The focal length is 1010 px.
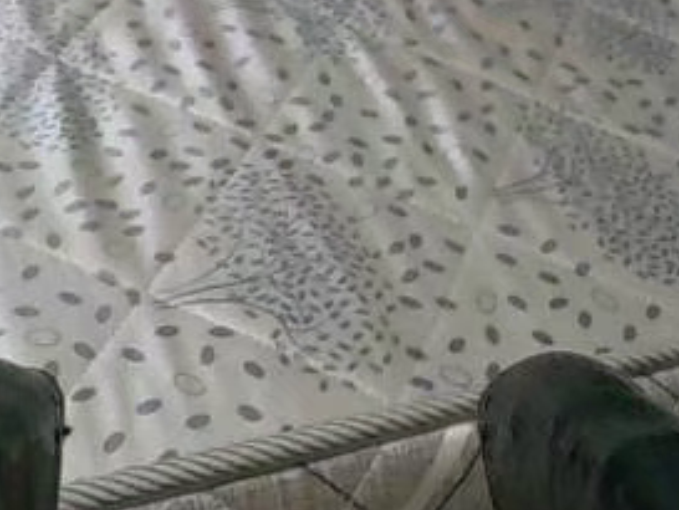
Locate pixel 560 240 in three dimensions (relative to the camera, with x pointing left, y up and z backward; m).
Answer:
(-0.088, 0.005, -0.424)

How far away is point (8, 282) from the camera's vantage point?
1.098 feet

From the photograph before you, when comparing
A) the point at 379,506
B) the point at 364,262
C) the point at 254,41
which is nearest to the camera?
the point at 379,506

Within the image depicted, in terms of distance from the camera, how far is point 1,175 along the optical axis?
36.8cm

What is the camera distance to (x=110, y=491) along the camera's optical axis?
0.293 metres

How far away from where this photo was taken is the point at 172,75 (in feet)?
1.420

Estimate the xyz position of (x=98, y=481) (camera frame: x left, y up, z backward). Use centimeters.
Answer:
(7.2, -6.8, -29.4)

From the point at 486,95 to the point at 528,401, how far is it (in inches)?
15.51

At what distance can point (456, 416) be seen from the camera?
349mm

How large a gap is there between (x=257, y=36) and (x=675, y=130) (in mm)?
198

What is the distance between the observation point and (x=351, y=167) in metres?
0.422

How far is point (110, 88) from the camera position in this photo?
1.371 ft

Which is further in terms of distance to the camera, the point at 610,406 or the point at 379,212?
the point at 379,212

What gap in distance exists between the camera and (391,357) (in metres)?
0.358

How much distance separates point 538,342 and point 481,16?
206mm

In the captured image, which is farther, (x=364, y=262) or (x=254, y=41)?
(x=254, y=41)

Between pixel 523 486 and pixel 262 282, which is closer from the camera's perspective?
pixel 523 486

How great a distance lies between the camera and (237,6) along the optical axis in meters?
0.480

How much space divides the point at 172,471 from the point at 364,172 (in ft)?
0.541

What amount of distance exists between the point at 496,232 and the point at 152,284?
0.144 m

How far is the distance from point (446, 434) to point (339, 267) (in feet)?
0.246

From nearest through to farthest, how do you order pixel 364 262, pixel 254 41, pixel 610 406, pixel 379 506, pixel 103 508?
pixel 610 406 → pixel 103 508 → pixel 379 506 → pixel 364 262 → pixel 254 41

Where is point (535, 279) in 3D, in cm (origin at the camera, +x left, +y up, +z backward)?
(-7.5, -1.0, -40.4)
